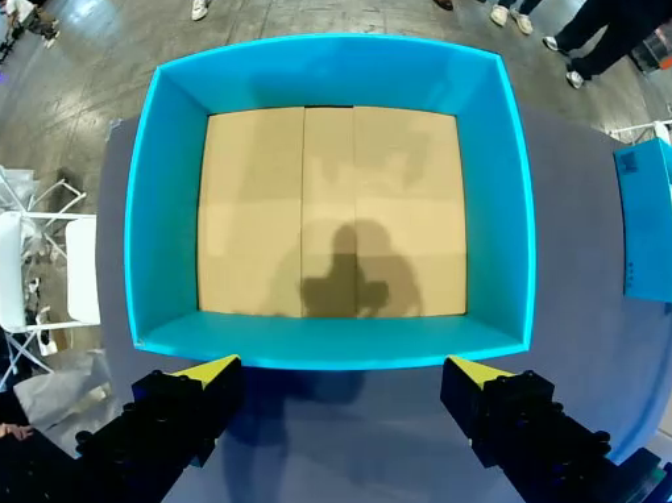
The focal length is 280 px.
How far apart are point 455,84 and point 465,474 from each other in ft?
1.974

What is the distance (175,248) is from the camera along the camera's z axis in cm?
29.2

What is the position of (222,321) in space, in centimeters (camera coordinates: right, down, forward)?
(-13.4, 8.2, 30.0)

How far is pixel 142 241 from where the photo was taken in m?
0.229

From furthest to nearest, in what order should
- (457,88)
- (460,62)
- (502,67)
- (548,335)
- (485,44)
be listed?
1. (485,44)
2. (548,335)
3. (457,88)
4. (460,62)
5. (502,67)

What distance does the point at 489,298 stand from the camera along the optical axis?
0.895 feet

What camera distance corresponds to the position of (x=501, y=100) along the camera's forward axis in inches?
8.38

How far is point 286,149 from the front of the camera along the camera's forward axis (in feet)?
1.124

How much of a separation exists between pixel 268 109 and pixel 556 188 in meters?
0.457

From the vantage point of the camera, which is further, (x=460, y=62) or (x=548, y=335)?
(x=548, y=335)

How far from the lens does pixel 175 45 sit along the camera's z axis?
108.6cm

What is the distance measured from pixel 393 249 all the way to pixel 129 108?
5.484 feet

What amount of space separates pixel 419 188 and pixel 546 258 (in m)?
0.230

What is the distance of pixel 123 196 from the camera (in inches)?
13.81

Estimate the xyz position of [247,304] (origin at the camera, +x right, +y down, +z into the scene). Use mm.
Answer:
(-114, 68, 341)

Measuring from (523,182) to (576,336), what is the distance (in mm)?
350

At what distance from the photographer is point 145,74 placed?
1.105 m

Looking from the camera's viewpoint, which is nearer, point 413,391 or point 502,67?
point 502,67

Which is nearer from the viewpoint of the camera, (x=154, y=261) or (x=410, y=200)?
(x=154, y=261)

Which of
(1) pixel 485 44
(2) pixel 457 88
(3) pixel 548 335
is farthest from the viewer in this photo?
(1) pixel 485 44

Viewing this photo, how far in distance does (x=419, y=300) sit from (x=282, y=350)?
188 mm

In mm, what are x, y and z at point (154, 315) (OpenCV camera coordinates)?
(-191, 66, 242)

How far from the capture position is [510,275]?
230 millimetres
